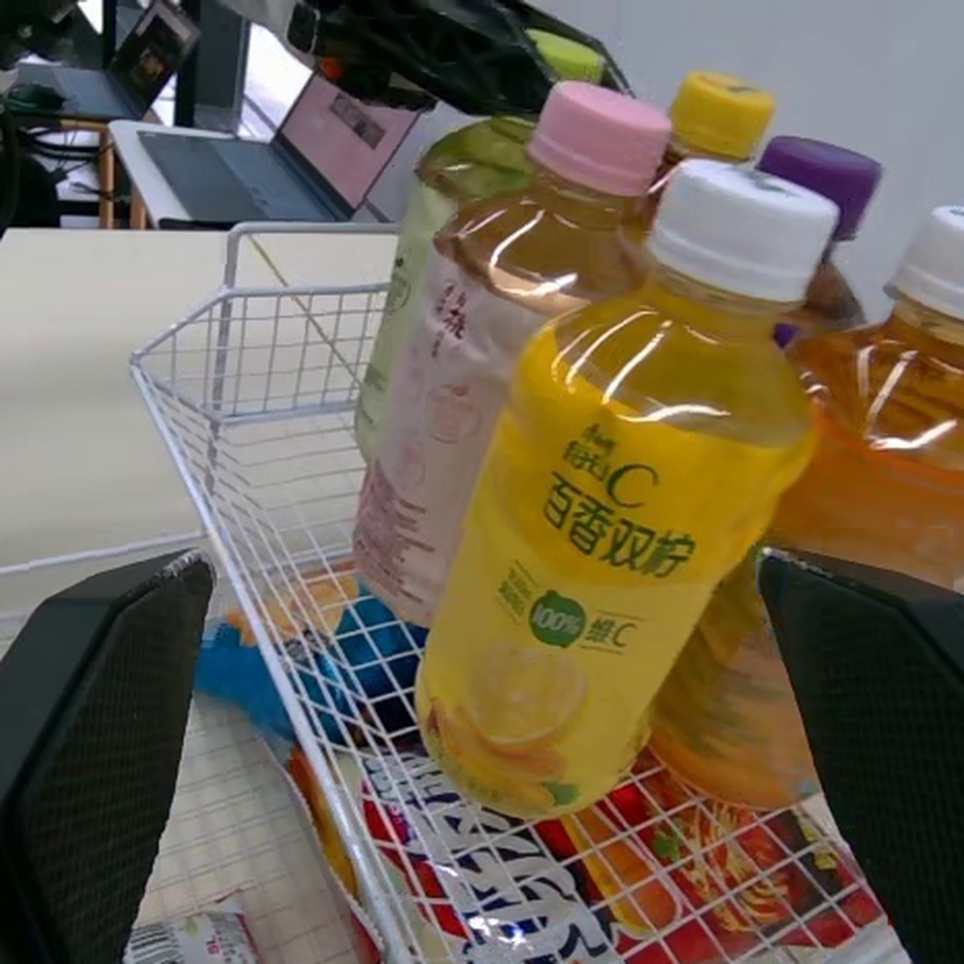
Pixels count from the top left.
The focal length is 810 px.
Judging by the image, how wide do you think the yellow drink bottle near column 653, row 438 is in mm? -> 59
closer one? the purple-capped bottle near column 830, row 170 / the yellow drink bottle near column 653, row 438 -> yellow drink bottle
